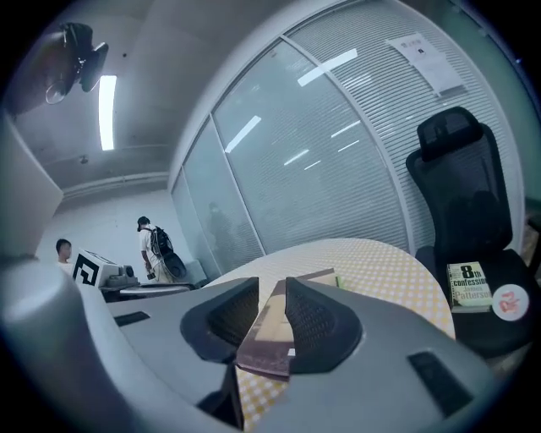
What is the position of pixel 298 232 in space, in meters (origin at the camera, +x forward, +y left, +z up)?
(0.915, -0.199, -0.130)

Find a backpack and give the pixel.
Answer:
(154,248)

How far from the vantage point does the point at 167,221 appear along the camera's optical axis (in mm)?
2381

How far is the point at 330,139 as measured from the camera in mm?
653

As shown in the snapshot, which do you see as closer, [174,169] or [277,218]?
[277,218]

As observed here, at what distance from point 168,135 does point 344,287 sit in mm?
3420

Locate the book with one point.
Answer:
(308, 278)

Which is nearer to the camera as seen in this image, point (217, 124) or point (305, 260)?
point (305, 260)

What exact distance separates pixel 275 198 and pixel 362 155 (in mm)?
635

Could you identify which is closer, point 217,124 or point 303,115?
point 303,115

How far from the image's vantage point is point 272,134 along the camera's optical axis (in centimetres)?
84.9

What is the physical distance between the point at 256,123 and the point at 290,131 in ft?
1.066

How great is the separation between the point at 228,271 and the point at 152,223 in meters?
2.121

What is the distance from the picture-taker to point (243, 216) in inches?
47.25

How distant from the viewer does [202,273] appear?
220.6 centimetres

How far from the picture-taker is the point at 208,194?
1497 millimetres

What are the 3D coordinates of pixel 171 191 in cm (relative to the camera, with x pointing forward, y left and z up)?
(240.4, 223.8, 52.7)

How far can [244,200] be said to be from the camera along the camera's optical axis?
3.796 ft

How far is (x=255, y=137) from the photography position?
93.5cm
